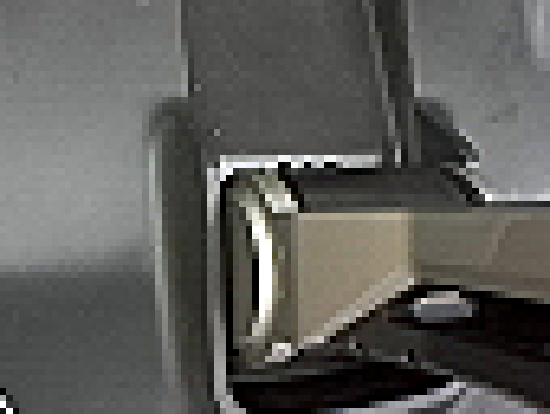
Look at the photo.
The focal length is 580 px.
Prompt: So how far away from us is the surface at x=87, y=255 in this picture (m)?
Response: About 0.371 meters from the camera.

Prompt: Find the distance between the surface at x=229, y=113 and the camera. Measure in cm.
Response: Depth: 46.1 centimeters.

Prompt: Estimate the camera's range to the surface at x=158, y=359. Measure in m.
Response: Approximately 0.382 meters.

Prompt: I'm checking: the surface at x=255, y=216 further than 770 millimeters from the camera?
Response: No.

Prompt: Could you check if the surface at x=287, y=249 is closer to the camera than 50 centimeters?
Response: Yes.

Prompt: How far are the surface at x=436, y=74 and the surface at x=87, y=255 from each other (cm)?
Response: Looks like 32.5 centimeters.

